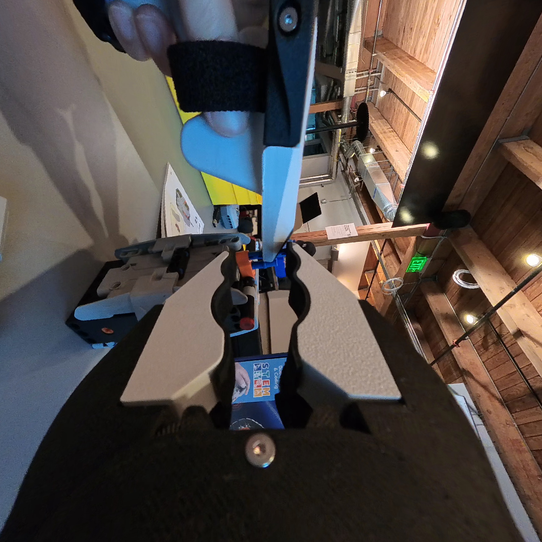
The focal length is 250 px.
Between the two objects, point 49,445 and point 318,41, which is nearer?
point 49,445

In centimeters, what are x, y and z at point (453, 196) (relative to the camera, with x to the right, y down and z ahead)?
(231.9, -94.8, 332.1)

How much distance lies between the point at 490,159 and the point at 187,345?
3.998 m

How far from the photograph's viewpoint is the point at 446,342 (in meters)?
4.412

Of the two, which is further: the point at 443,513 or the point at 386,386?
the point at 386,386

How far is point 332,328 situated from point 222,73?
99 millimetres

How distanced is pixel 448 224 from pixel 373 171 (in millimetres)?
2209

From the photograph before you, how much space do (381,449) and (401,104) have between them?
6.206 metres

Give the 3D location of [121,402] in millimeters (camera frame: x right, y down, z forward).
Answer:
(-37, 32, 61)

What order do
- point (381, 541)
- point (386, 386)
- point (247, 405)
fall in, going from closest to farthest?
1. point (381, 541)
2. point (386, 386)
3. point (247, 405)

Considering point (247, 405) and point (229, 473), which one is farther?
point (247, 405)

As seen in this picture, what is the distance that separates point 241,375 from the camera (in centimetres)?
37.7

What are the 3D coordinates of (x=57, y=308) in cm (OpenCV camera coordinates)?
(-12.4, 2.2, 14.3)

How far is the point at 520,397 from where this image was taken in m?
3.176

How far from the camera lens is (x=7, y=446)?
4.36 inches

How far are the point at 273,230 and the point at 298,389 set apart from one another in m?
0.080

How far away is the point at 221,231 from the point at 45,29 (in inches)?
16.21

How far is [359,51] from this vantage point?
16.304 ft

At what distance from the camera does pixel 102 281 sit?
157 millimetres

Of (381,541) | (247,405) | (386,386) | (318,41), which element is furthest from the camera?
(247,405)

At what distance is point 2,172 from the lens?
0.399 ft

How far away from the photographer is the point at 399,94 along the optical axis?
15.825ft

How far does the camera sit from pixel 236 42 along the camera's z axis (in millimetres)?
91
